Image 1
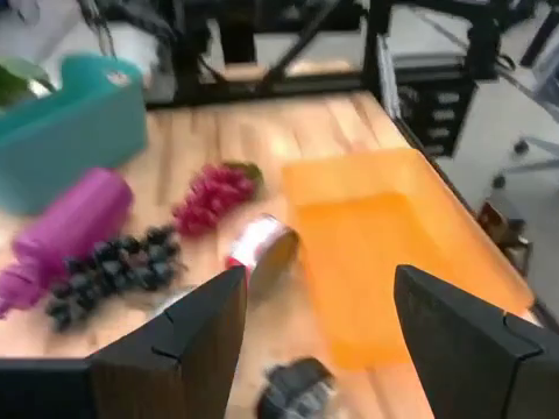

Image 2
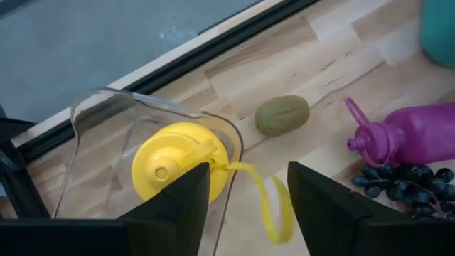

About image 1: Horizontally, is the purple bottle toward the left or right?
left
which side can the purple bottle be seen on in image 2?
right
